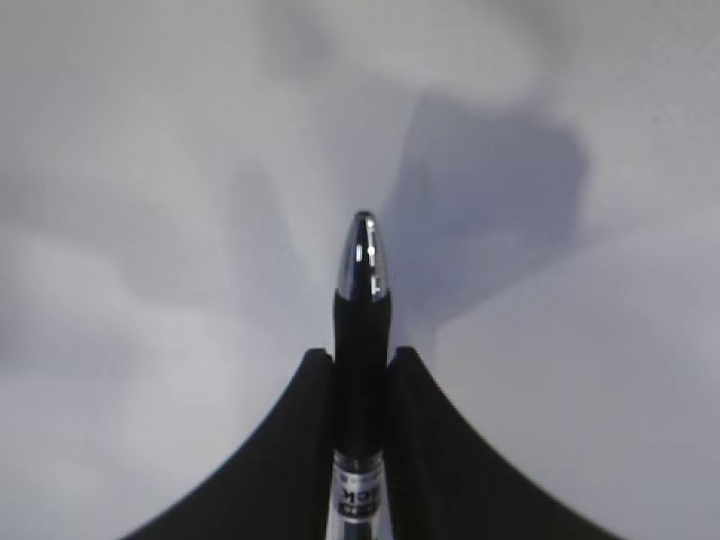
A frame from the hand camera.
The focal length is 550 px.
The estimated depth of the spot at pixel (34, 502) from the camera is 18.0 centimeters.
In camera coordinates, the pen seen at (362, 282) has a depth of 10.3 centimeters.
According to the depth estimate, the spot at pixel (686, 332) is 13.7 centimeters from the camera.
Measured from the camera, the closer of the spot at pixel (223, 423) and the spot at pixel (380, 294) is the spot at pixel (380, 294).
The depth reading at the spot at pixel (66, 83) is 12.0 centimeters.
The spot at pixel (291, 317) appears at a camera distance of 14.2 centimeters.
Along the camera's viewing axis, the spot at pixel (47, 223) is 13.5 centimeters out.
